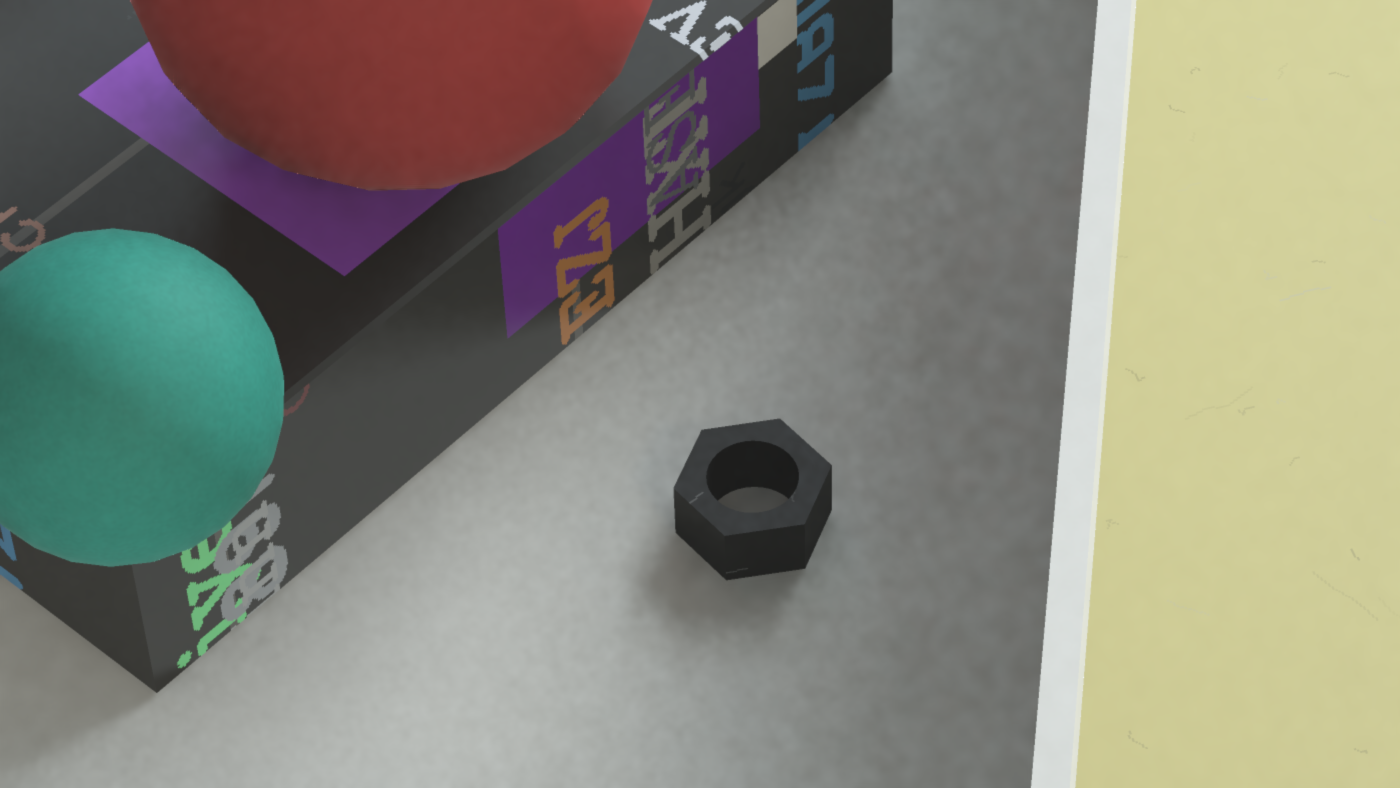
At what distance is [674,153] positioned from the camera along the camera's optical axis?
0.650 meters

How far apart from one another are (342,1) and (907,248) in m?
0.123

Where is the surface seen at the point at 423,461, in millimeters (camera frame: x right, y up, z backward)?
(-39, -10, -640)

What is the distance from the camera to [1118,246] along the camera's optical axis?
0.670 m

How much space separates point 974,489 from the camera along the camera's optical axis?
63.7 centimetres

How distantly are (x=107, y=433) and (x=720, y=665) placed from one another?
0.103 meters

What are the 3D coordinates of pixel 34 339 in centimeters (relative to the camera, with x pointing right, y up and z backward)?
(-8.2, 0.7, -55.7)

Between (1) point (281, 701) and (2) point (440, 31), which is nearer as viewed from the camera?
(2) point (440, 31)

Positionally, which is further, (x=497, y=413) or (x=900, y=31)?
(x=900, y=31)

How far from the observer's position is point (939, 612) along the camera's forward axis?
623 millimetres

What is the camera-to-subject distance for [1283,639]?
2.040ft

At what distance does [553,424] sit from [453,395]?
17 millimetres

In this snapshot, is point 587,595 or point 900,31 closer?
point 587,595

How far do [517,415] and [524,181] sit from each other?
1.51 inches

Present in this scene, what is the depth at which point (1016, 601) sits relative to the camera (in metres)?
0.624

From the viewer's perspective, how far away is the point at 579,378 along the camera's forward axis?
2.138 feet

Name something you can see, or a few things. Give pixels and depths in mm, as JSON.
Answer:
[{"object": "ball", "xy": [130, 397], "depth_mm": 555}]

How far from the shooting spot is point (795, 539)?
623 mm
